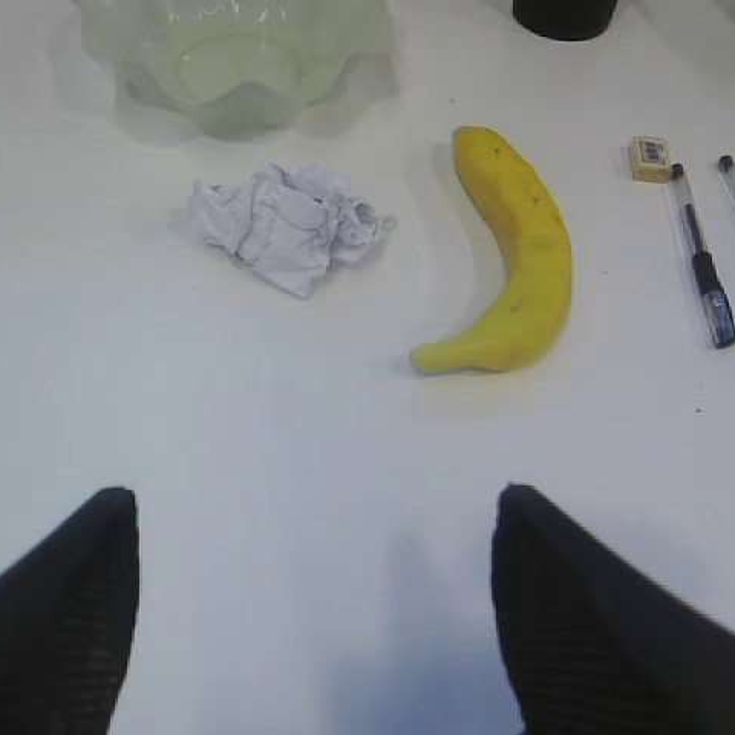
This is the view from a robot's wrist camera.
Q: Determine whether the gripper, moving straight ahead, would miss the paper at [293, 222] by more than 10 millimetres. Is it so?
A: yes
Q: which direction does the pen at [715, 302] need to be dragged to reach the paper at [293, 222], right or left?
A: left
Q: To reach the banana at [521, 325], which way would the paper at [293, 222] need to slide across the image, right or left?
A: right
Q: Hey, if I nudge the gripper 100 millimetres forward, are the fingertips going to end up past the paper at [293, 222]?
A: no
